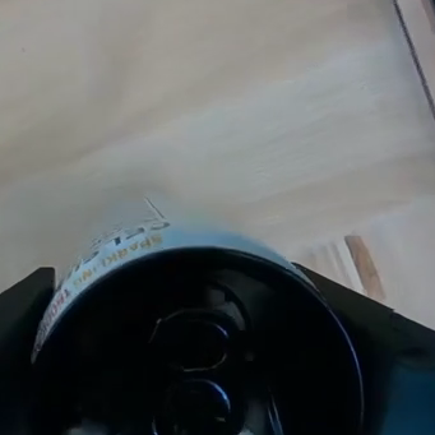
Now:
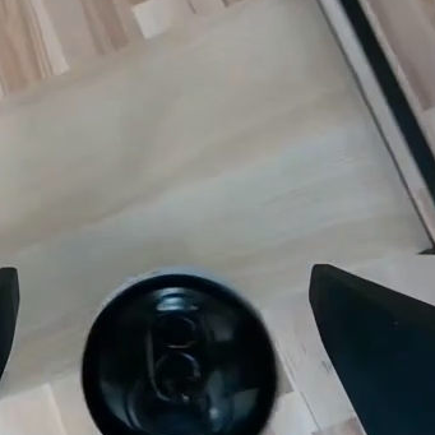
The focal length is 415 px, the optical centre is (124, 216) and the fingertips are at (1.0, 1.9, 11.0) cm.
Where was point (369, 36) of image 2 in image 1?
out of view
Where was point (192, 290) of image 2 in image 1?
[220, 271]
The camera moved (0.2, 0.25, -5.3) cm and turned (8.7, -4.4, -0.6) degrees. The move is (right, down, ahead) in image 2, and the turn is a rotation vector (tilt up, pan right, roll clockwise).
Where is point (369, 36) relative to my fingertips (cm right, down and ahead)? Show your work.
Same point in image 1: out of view, so can't triangulate
Depth by eye ≈ 23.5 cm
Right of the camera ≈ 14.0 cm
Down from the camera ≈ -10.3 cm
Offset = (right, down, depth) - fingertips = (14.0, -10.3, 23.5) - (1.0, 1.9, 11.0) = (13.0, -12.2, 12.5) cm
Between the fingers? no
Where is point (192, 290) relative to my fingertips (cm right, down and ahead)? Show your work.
Same point in image 1: (220, 271)
Lens distortion: small
Without the rotation = (220, 271) rotated by (-8.7, 4.4, 0.6) degrees = (257, 340)
Disparity in x = 257 - 192 = 65 px
Pixels from centre = 257 - 124 = 133 px
Depth = (focal length × move right - pixels from centre × move ahead) / disparity = (415 × 0.2 - 133 × (-5.3)) / 65 = (83 - (-704.9)) / 65 = 787.9 / 65 = 12.1 cm
Right of the camera = (x - centre x) × depth / focal length = (192 - 124) × 12.1 / 415 = 2.0 cm
Down from the camera = (y - centre y) × depth / focal length = (290 - 216) × 12.1 / 415 = 2.2 cm
Offset = (right, down, depth) - fingertips = (2.0, 2.2, 12.1) - (1.0, 1.9, 11.0) = (1.0, 0.3, 1.1) cm
Between the fingers? maybe
